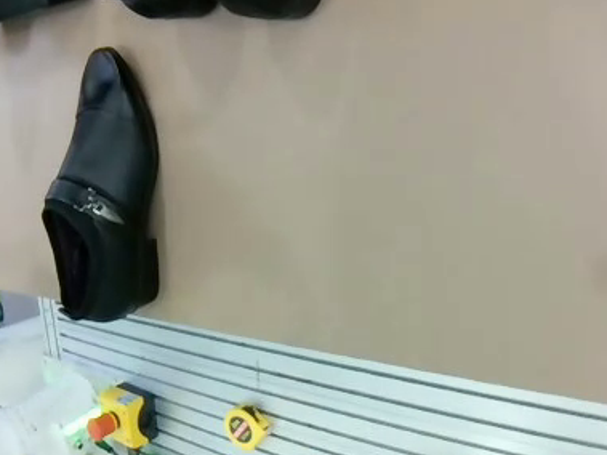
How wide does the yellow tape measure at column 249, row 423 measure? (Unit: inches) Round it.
roughly 2 inches
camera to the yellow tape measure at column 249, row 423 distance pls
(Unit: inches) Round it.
roughly 30 inches
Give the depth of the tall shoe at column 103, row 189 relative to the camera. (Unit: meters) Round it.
roughly 0.51 meters
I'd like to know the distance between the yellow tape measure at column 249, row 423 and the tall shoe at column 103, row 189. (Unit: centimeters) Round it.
roughly 37 centimeters
